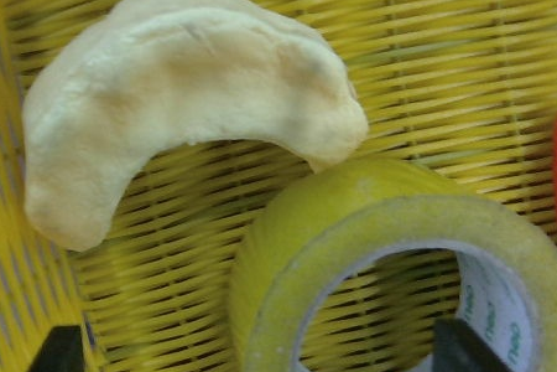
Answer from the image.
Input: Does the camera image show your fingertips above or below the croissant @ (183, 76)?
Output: below
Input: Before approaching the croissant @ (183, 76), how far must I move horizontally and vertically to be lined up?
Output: 2.1 centimeters left, 7.2 centimeters up
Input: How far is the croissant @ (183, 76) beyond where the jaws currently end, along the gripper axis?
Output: 2.1 centimeters
